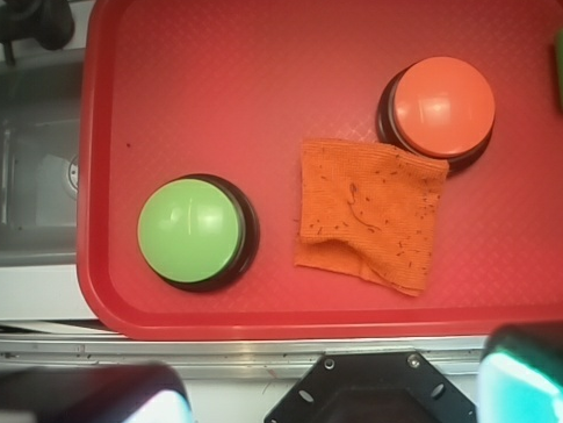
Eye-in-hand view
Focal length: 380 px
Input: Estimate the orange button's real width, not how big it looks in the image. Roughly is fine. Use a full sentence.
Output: Width-wise, the orange button comes in at 0.07 m.
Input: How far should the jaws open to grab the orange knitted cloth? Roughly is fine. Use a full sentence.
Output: The breadth of the orange knitted cloth is about 0.10 m.
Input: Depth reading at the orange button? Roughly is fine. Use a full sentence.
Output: The orange button is at a depth of 0.26 m.
